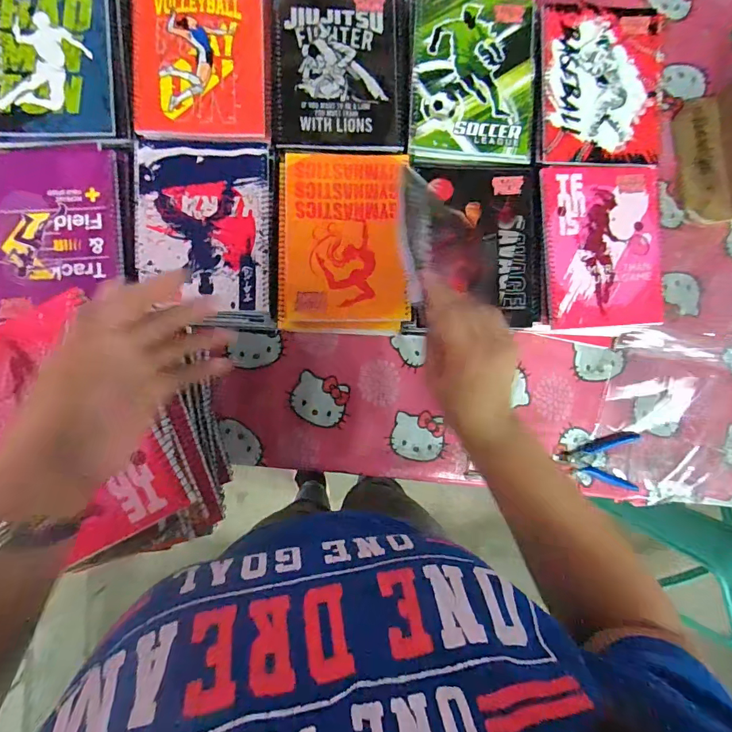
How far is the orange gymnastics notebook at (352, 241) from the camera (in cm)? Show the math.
Endpoints: (343, 153), (343, 329)
Physical size ≈ 21.1 cm
Size in the image = 329 − 153 = 176 px
Focal length ≈ 430 px
Depth = focal length × physical size ÷ size in the image = 430 × 21.1 ÷ 176 = 51.6 cm
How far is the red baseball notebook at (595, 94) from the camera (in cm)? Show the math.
Endpoints: (602, 7), (602, 163)
Physical size ≈ 19.5 cm
Size in the image = 163 − 7 = 156 px
Depth = focal length × physical size ÷ size in the image = 430 × 19.5 ÷ 156 = 53.8 cm
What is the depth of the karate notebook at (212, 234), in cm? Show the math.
Endpoints: (223, 143), (223, 323)
Physical size ≈ 21.2 cm
Size in the image = 323 − 143 = 180 px
Depth = focal length × physical size ÷ size in the image = 430 × 21.2 ÷ 180 = 50.6 cm
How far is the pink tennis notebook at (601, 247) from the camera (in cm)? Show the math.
Endpoints: (601, 166), (601, 327)
Physical size ≈ 20.3 cm
Size in the image = 327 − 166 = 161 px
Depth = focal length × physical size ÷ size in the image = 430 × 20.3 ÷ 161 = 54.2 cm
